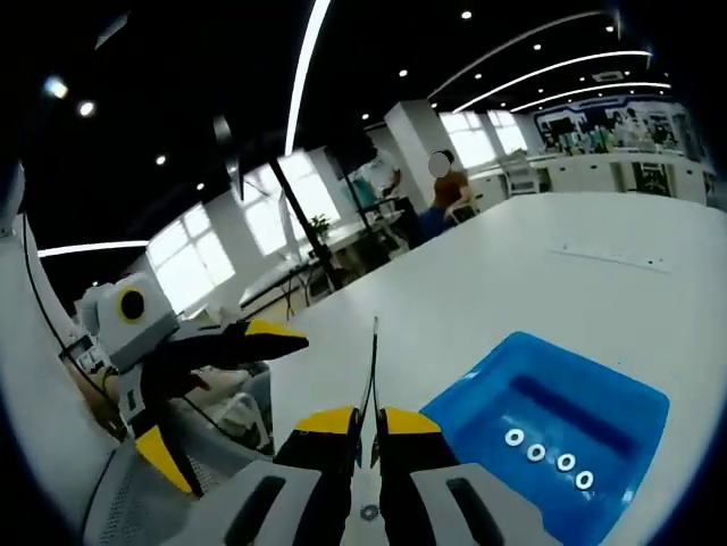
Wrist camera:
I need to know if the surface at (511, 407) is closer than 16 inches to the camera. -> yes
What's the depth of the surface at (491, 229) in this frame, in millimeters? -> 637 millimeters
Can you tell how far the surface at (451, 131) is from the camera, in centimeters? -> 413.2 centimeters
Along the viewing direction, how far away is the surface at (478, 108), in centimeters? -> 415.7 centimeters
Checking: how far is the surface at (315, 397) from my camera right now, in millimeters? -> 312 millimeters
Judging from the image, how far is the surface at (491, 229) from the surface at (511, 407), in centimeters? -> 60.2 centimeters
